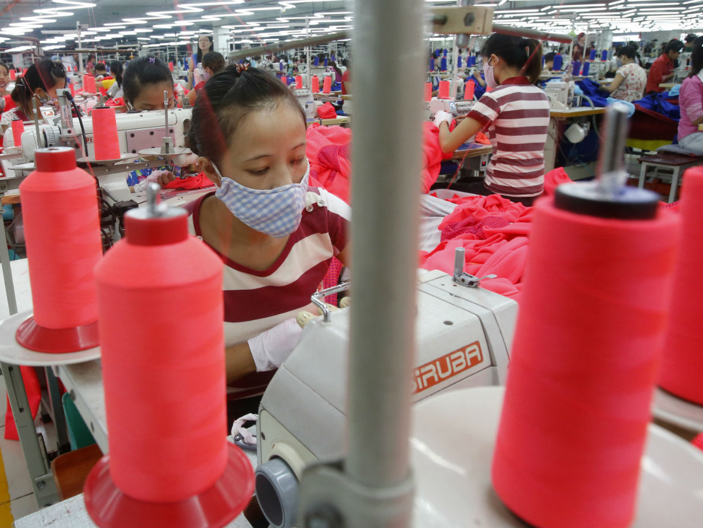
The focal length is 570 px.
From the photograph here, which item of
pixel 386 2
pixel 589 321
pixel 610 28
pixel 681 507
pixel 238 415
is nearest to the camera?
pixel 386 2

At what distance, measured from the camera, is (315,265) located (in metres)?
1.63

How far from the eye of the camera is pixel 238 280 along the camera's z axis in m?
1.49

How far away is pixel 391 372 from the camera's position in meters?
0.32

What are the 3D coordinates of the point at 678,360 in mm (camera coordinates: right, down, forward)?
(318, 93, 548)

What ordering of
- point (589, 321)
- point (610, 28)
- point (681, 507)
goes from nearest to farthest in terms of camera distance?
1. point (589, 321)
2. point (681, 507)
3. point (610, 28)

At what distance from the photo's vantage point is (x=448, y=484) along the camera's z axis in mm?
477

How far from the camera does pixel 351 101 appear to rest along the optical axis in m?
0.28

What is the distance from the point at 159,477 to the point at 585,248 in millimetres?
415

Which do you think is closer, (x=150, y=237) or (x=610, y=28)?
(x=150, y=237)

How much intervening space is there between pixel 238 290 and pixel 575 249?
1.21m

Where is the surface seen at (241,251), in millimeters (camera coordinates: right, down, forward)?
(-288, -34, 1520)

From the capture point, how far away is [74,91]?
28.6ft

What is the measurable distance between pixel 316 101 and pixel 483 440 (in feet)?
21.9

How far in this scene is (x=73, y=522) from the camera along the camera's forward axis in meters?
0.94

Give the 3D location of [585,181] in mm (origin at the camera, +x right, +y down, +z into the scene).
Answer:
(165, -58, 400)

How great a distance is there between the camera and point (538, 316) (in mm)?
404

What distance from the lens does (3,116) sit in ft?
14.2

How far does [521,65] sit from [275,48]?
116 inches

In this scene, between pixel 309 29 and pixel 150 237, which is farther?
pixel 309 29

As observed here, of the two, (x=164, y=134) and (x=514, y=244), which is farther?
(x=164, y=134)

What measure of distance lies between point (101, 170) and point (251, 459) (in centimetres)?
179

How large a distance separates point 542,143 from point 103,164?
2.29 m
